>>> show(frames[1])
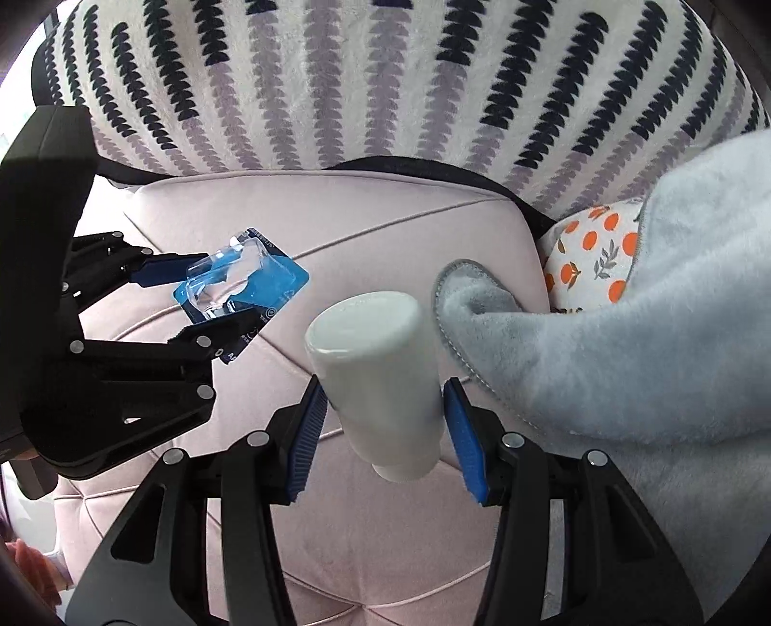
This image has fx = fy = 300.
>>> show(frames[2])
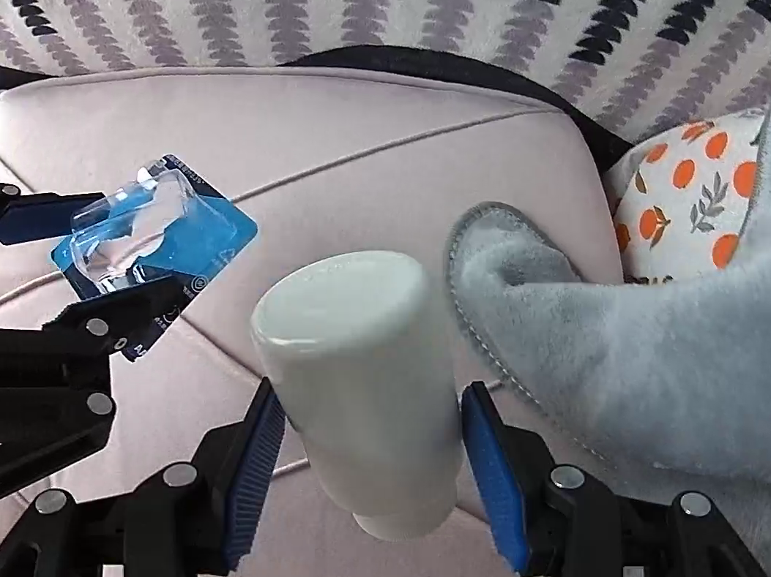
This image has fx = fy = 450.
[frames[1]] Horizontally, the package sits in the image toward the left.
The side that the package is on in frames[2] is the left.
